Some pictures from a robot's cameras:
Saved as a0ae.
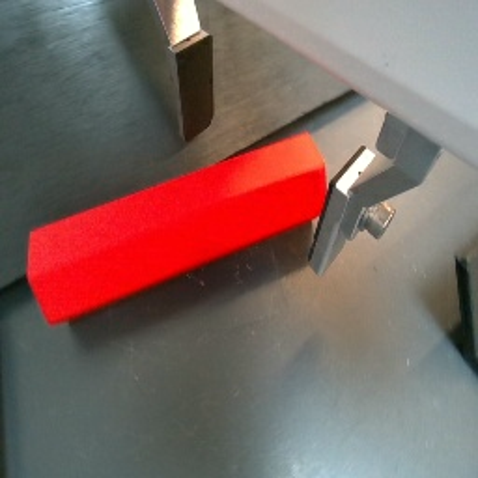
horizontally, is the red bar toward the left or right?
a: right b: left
b
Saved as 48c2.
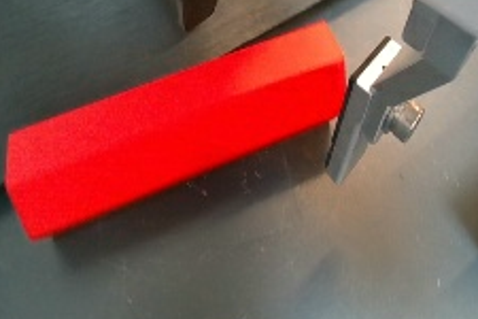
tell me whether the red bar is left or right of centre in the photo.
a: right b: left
b
